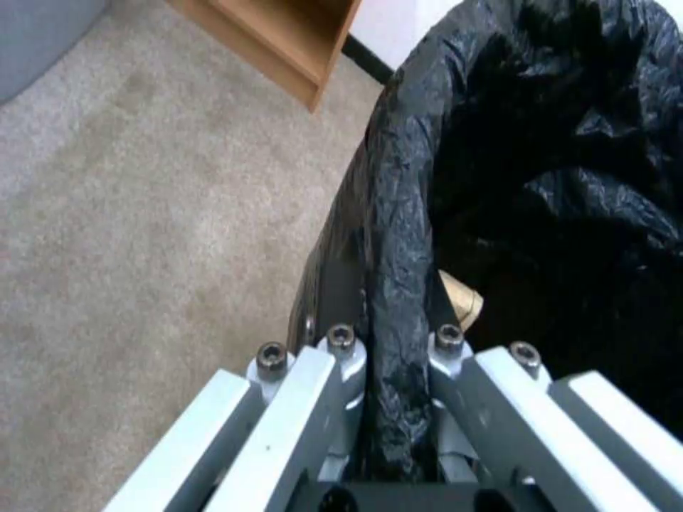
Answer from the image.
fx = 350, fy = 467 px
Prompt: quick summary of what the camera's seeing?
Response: A gripper straddles the rim of a bin lined with a black plastic bag, with beige carpet and part of a wooden furniture piece to the left.

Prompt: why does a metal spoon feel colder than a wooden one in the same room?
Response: Metal conducts heat away from your hand faster than wood does.

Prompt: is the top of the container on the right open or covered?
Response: Open

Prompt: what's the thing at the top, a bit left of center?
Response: Part of a wooden shelf or cabinet

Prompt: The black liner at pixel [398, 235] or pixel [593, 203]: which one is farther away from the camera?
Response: pixel [593, 203]

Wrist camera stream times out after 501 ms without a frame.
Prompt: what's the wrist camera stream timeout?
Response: 501 ms

